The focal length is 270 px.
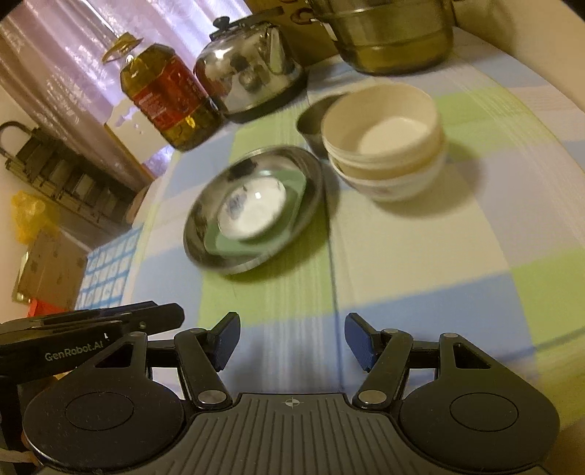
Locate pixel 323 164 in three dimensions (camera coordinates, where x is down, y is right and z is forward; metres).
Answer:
(-0.123, 0.046, 0.369)

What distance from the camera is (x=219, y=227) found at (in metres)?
0.372

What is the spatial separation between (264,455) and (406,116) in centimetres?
32.1

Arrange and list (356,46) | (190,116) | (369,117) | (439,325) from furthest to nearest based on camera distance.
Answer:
(190,116) > (356,46) > (369,117) > (439,325)

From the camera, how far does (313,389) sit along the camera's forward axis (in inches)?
8.90

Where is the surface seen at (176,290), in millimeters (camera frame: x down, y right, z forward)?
(56, -168, 377)

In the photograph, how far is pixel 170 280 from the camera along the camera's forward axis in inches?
15.56

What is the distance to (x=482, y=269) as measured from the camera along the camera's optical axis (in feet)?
0.663

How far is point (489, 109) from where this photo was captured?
0.278 m

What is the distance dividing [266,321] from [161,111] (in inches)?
21.04

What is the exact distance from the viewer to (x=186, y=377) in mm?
64

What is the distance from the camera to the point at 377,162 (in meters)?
0.211

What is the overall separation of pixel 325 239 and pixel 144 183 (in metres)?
2.201

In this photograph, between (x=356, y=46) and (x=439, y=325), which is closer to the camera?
(x=439, y=325)

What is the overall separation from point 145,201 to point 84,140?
3.137 feet

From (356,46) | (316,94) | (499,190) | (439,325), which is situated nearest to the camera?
(439,325)

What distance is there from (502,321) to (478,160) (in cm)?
19.0

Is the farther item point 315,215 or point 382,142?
point 315,215

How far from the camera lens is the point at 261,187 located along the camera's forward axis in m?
0.383

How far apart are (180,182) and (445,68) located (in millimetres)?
600

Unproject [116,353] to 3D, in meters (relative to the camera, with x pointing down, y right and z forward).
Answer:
(0.033, -0.057, 0.072)

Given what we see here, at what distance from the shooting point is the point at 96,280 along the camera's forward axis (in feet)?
3.870

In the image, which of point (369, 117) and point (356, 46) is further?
point (356, 46)
